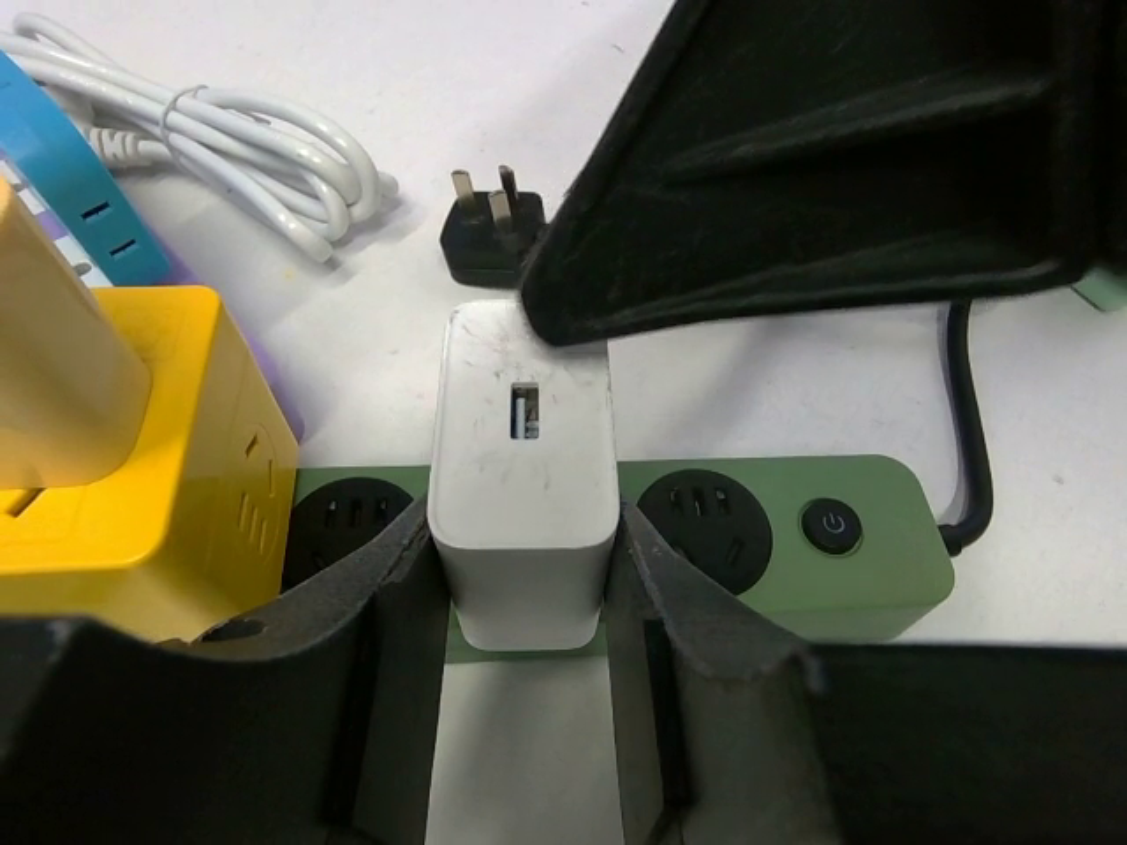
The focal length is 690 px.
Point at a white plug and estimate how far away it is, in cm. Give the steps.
Position in the image: (522, 509)
Opposite edges: (430, 475), (615, 475)
Span in pixels = 615 - 430 = 185 px
True span ~ 3.1 cm
Distance from the camera = focal length * true span / span in pixels = 690 * 3.1 / 185 = 11.6 cm
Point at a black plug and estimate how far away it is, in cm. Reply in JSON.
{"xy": [490, 229], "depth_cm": 24.8}
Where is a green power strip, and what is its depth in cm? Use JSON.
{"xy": [858, 597], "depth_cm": 17.4}
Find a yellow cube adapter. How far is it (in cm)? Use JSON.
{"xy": [166, 546], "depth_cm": 10.9}
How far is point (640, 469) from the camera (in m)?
0.189
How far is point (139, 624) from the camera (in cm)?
11.9
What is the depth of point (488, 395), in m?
0.124
